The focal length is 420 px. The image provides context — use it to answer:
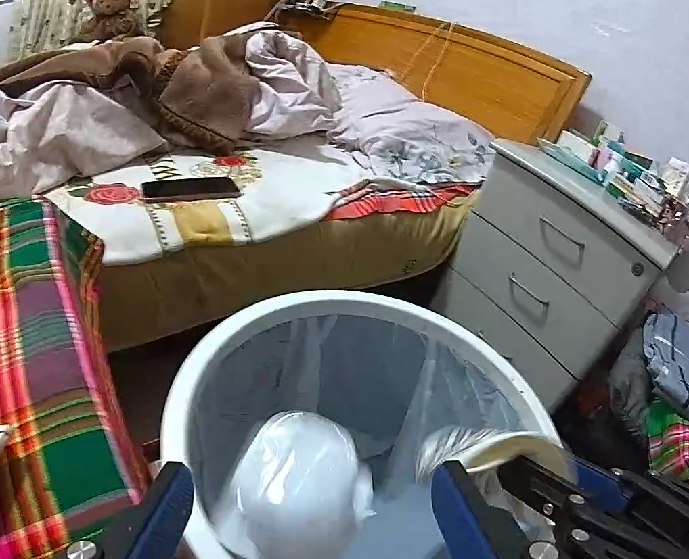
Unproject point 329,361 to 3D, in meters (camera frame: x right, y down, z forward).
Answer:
(-0.011, 0.063, 0.313)

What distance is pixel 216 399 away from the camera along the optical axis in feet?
0.746

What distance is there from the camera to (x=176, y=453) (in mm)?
165

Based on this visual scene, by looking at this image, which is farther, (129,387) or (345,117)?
(345,117)

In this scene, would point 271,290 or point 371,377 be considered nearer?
point 371,377

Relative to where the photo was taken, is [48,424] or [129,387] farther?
[129,387]

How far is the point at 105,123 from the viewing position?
2.063ft

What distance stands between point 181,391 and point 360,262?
56.6cm

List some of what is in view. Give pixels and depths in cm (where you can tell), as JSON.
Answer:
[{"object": "clear plastic bowl", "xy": [300, 494]}, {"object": "white bin", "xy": [209, 367], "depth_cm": 21.6}]

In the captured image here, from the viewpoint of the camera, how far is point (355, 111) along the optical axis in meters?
1.015

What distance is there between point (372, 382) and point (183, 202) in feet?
1.414

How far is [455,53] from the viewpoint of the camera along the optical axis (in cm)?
114.8

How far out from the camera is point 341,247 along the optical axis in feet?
2.294

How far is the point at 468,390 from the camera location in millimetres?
294

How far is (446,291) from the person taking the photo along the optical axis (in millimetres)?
903

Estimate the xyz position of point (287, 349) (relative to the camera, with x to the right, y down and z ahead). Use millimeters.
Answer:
(-40, 49, 286)

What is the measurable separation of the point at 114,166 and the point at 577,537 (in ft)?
2.589

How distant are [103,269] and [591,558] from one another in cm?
53.9
